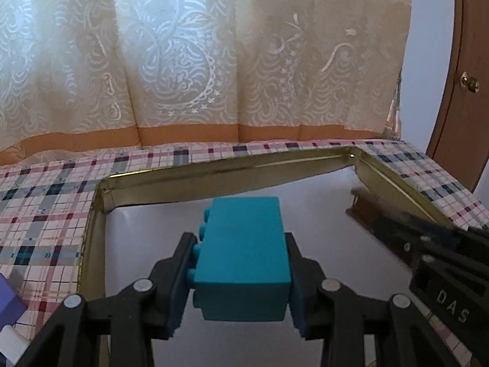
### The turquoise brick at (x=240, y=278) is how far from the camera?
0.088 m.

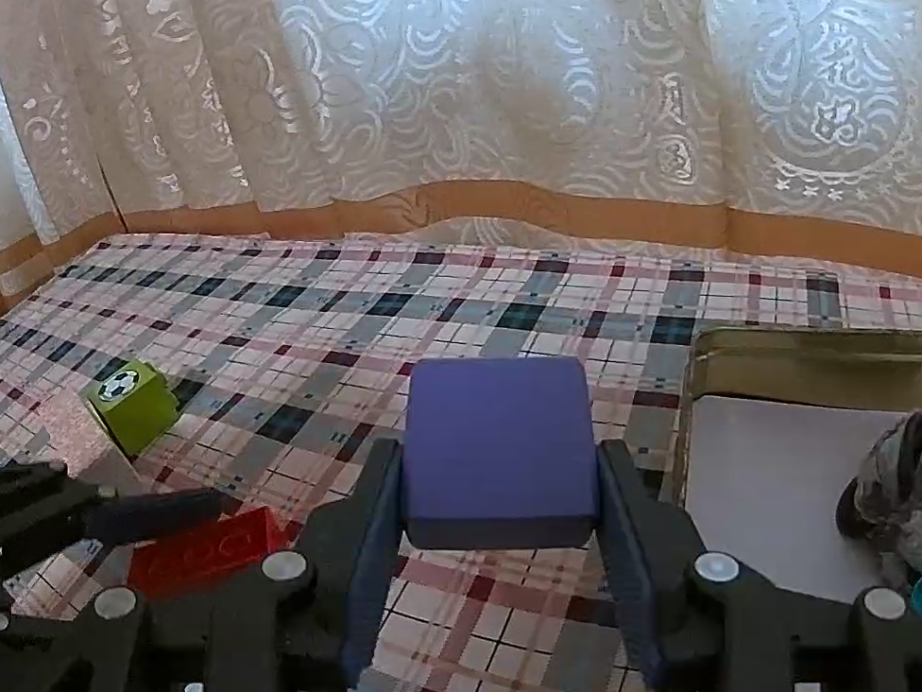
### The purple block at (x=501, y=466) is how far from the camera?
0.110 m.

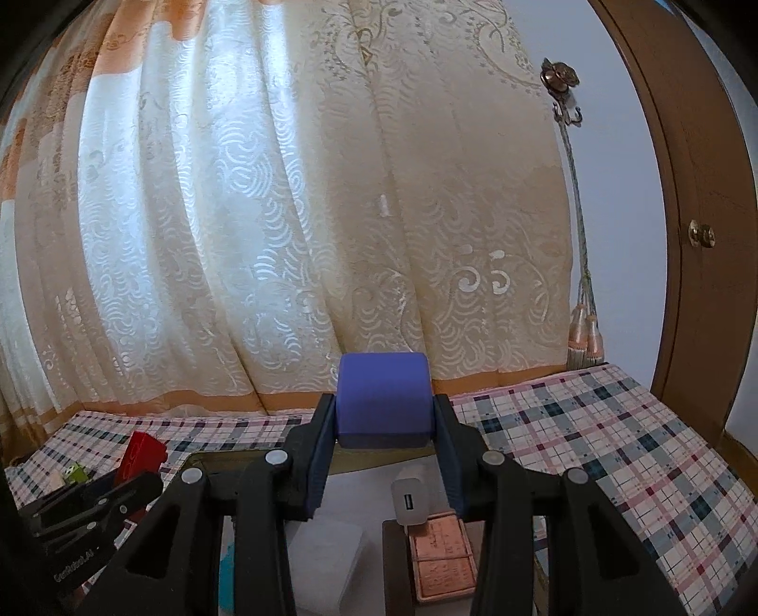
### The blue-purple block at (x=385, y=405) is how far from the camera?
0.110 m.

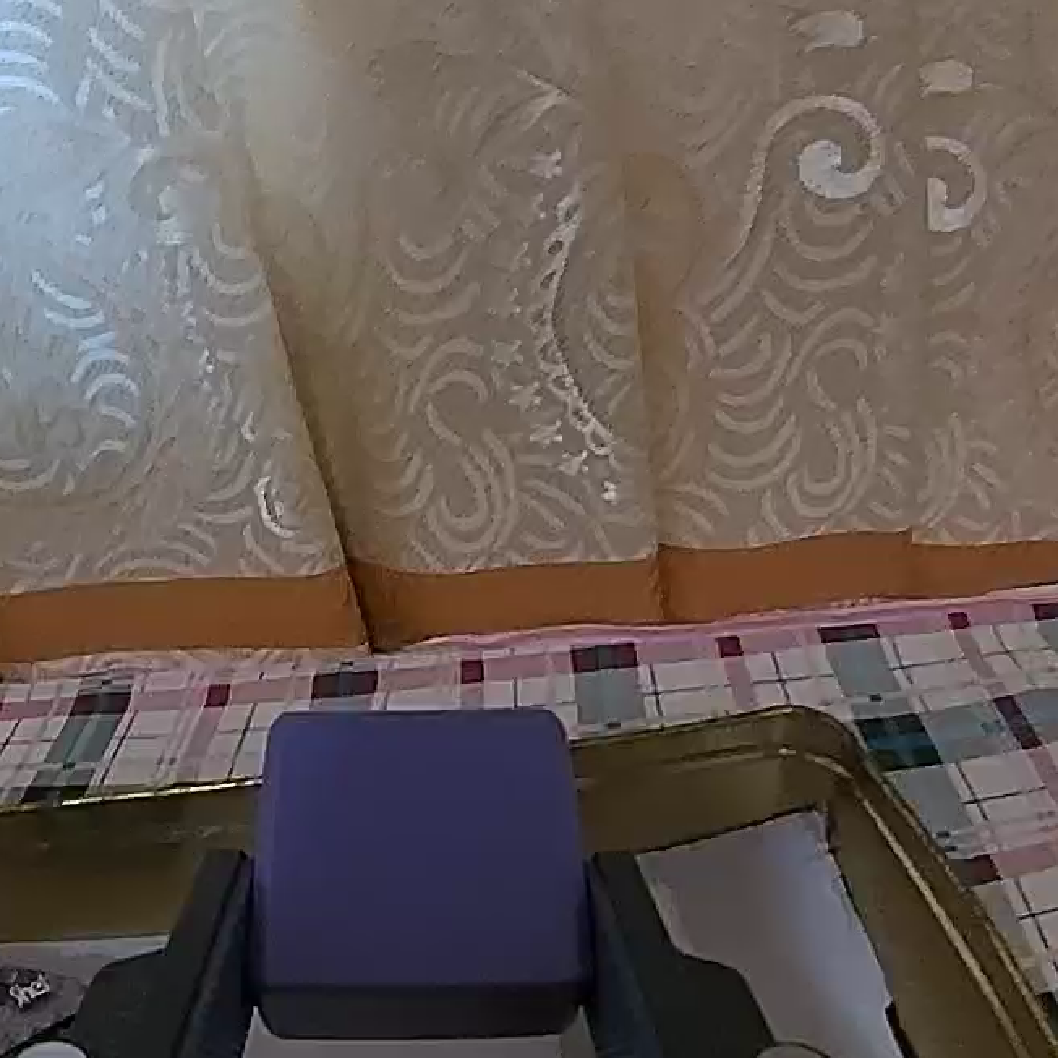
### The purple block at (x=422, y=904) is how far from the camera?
0.109 m.

